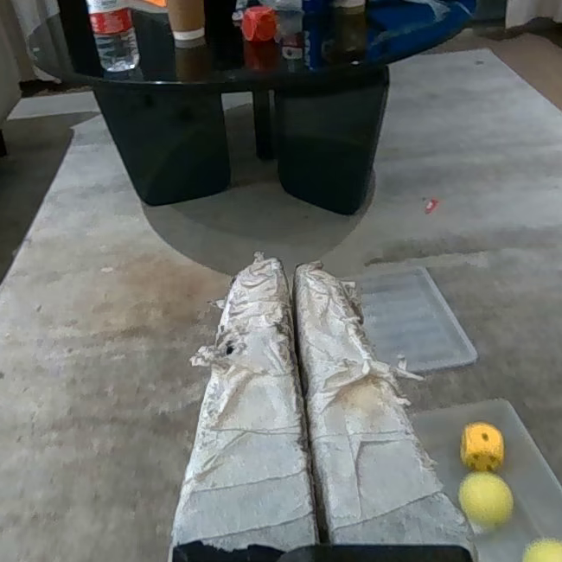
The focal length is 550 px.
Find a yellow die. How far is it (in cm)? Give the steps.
Position in the image: (482, 439)
Edges: (461, 446), (503, 446)
Size in pixels = 503 − 461 = 42 px
Physical size ≈ 5.7 cm
Depth = focal length × physical size ÷ size in pixels = 550 × 5.7 ÷ 42 = 74.6 cm
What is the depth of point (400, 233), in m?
1.27
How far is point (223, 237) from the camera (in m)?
1.32
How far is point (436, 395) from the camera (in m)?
0.91
